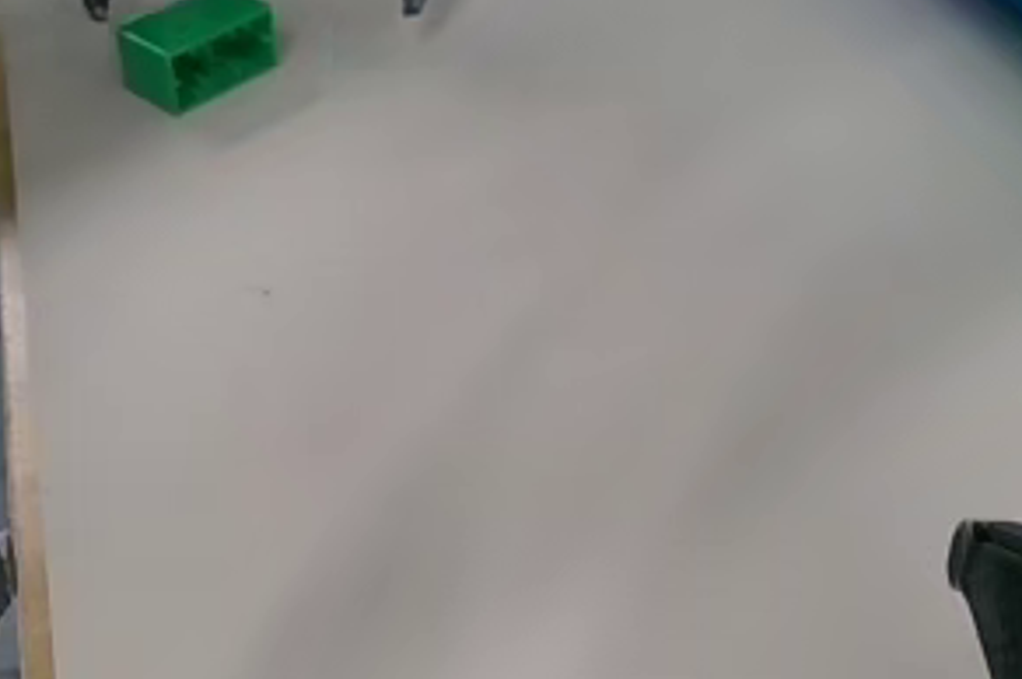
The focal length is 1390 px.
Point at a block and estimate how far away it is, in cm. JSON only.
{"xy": [201, 43], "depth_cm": 29.8}
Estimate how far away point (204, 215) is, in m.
0.277
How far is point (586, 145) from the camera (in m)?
0.295
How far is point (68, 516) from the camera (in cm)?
22.2
